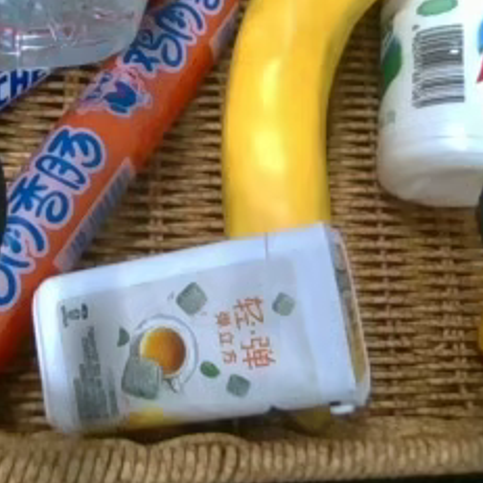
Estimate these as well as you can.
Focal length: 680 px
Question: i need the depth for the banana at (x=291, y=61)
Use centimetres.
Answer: 21.4 centimetres.

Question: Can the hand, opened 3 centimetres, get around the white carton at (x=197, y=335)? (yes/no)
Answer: No.

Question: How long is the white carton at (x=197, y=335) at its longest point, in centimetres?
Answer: 7.9 centimetres.

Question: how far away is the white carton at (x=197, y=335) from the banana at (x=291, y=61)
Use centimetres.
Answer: 9.7 centimetres.

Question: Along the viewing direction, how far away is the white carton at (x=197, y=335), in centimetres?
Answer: 16.5 centimetres.

